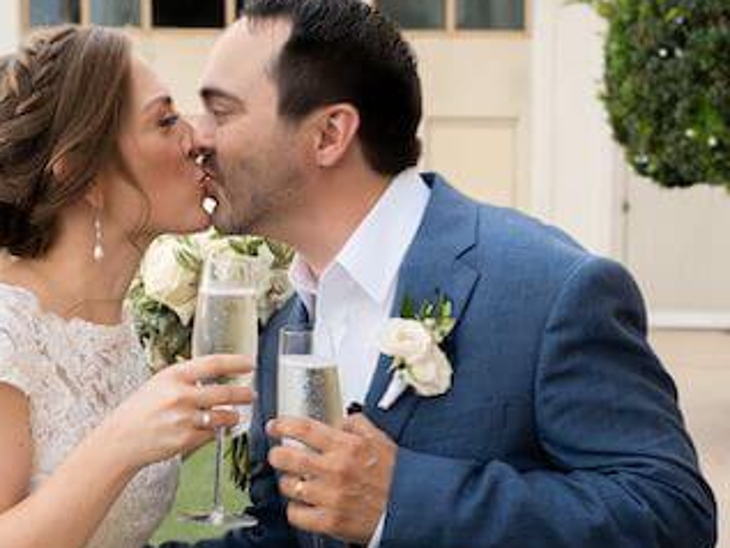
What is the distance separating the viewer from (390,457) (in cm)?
180

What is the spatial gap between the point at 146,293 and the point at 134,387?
0.73 ft

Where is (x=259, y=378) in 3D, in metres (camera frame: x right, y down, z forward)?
(-0.19, 0.19, 2.34)

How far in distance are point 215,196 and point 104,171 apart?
20 centimetres

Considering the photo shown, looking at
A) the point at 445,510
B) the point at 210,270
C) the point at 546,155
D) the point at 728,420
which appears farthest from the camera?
the point at 546,155

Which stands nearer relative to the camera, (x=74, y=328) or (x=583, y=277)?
(x=583, y=277)

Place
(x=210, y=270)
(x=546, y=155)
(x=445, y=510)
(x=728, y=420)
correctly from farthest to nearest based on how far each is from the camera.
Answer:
(x=546, y=155) > (x=728, y=420) > (x=210, y=270) > (x=445, y=510)

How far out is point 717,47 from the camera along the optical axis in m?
7.83

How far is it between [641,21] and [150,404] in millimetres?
7181

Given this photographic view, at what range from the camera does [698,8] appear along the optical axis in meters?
7.97

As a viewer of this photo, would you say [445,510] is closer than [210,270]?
Yes

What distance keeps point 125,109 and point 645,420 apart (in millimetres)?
1064

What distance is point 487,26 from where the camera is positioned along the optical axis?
18707 millimetres

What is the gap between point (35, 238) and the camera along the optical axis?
2299 millimetres

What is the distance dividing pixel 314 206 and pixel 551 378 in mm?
573

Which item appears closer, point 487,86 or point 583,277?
point 583,277

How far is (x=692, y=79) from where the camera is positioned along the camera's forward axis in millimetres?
8182

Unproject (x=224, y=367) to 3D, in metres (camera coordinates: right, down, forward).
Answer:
(-0.20, 0.13, 1.81)

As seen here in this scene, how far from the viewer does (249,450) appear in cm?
238

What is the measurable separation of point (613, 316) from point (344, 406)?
0.43m

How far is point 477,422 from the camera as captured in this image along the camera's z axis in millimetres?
1942

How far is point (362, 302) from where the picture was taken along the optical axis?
2205 mm

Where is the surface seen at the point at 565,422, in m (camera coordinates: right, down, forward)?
(0.29, 0.22, 1.89)
